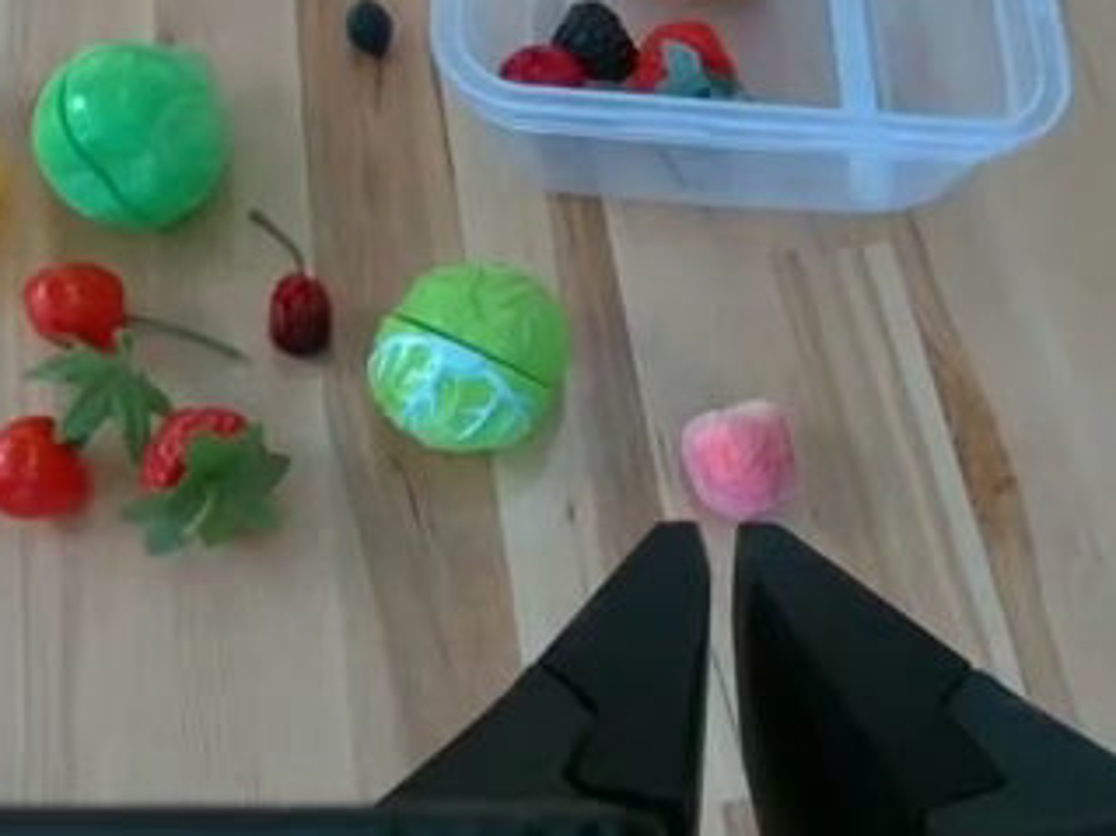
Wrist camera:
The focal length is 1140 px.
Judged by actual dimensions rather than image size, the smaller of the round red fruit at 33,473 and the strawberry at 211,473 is the round red fruit.
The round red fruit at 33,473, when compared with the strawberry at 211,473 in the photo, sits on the left.
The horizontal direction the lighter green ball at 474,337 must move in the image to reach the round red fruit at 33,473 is left.
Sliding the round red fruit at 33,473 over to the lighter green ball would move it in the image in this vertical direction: up.
